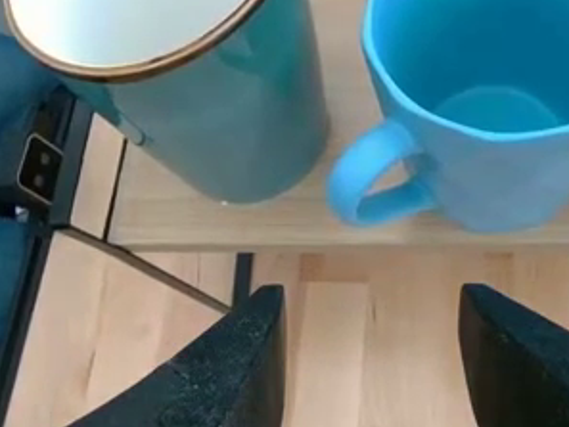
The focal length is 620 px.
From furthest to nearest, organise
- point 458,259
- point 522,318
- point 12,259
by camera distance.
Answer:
point 12,259 > point 458,259 > point 522,318

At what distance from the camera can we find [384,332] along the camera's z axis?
39.5 centimetres

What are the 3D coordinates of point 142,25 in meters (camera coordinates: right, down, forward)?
(-0.043, -0.058, 0.194)

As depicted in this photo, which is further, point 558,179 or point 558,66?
point 558,66

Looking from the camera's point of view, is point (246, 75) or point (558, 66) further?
point (558, 66)

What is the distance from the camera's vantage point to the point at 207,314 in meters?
0.428

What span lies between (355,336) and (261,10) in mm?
256

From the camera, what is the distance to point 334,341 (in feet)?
1.315

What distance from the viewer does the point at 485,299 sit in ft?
0.321

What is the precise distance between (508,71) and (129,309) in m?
0.298

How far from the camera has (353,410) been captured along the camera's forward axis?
15.07 inches

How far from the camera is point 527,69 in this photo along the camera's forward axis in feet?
0.858

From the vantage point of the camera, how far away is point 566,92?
24.9 cm

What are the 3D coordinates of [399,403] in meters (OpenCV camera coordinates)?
(0.070, 0.115, 0.378)

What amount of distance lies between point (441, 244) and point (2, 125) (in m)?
0.598

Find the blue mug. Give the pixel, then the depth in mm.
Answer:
(518, 64), 261 mm

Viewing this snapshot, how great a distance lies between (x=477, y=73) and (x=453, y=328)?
176 millimetres

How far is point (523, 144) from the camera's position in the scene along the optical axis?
0.175m
